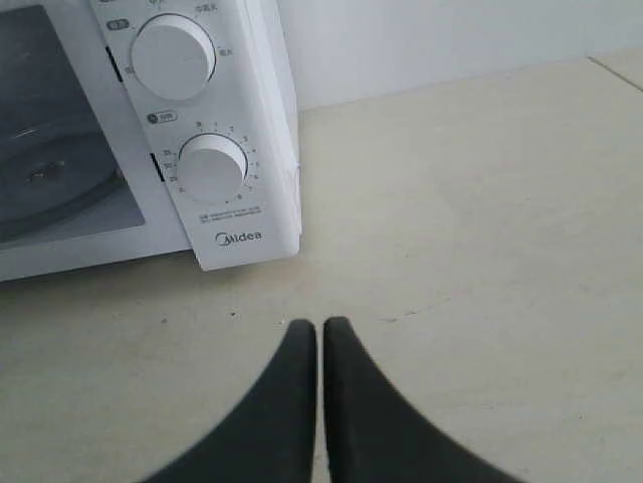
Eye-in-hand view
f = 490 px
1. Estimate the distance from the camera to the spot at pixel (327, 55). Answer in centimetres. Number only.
63.0
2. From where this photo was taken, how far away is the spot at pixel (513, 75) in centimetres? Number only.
65.2
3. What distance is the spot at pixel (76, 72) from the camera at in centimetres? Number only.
30.6
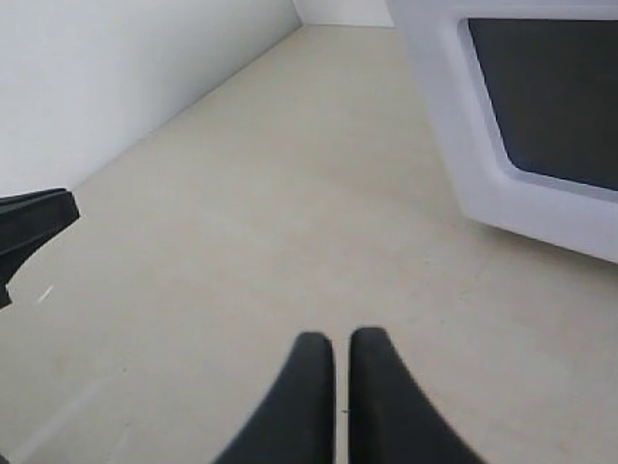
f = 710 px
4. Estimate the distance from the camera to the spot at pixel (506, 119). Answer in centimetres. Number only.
47.7
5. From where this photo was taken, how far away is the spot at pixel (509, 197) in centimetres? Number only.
52.2
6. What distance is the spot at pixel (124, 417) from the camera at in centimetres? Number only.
58.3
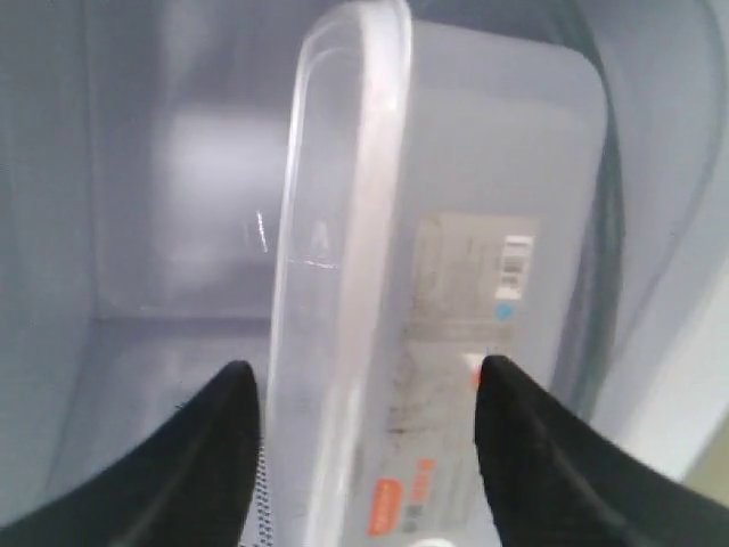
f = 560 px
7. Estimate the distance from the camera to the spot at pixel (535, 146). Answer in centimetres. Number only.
13.2
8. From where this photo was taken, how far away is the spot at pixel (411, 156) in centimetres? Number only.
12.2
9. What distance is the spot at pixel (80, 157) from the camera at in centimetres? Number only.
33.0
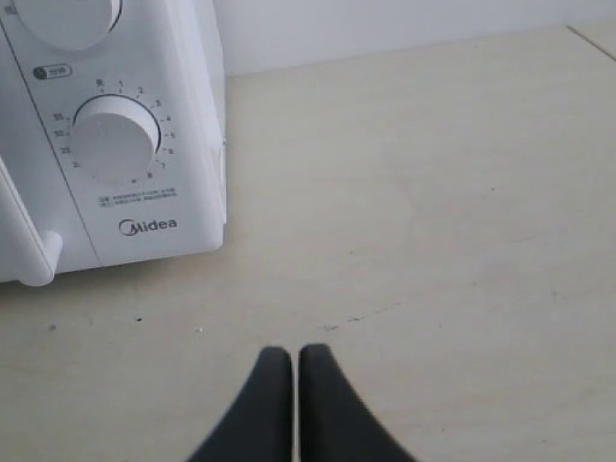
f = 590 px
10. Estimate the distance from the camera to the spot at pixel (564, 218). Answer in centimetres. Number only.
41.4
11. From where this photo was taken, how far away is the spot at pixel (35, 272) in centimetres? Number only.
34.3
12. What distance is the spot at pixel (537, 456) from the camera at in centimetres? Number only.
28.0
